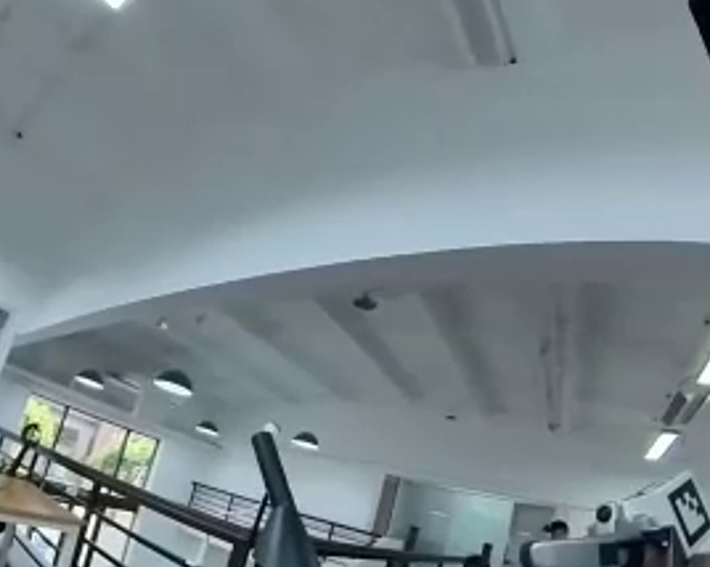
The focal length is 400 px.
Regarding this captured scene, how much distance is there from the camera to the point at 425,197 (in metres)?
1.81

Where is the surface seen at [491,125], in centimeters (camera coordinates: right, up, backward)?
(63.9, 77.3, -195.2)

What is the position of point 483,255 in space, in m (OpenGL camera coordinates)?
(0.466, 0.114, -1.490)

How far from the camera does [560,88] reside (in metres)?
1.90

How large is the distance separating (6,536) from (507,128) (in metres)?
3.72

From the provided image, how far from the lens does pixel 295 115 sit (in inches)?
119.19

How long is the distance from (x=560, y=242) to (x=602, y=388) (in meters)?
4.43

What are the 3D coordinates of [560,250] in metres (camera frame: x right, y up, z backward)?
(0.694, 0.141, -1.349)

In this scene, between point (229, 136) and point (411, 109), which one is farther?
point (229, 136)

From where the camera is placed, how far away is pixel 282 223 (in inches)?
88.48

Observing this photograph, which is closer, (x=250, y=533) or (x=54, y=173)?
(x=250, y=533)

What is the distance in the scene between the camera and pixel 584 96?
178.3cm

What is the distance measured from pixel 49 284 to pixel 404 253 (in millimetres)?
4934

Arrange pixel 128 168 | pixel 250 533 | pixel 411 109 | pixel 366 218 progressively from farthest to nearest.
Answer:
pixel 128 168
pixel 411 109
pixel 366 218
pixel 250 533

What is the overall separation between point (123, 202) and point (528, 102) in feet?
13.38

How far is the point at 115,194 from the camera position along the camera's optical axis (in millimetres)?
4174

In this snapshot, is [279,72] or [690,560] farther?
[279,72]

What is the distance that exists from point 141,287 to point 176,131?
1.47m

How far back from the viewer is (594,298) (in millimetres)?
3503

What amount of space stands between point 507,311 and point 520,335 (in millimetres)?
464

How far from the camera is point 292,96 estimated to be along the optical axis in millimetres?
2925

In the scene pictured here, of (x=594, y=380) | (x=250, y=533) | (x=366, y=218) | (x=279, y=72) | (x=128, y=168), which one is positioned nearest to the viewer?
(x=250, y=533)

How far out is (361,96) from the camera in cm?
277.4
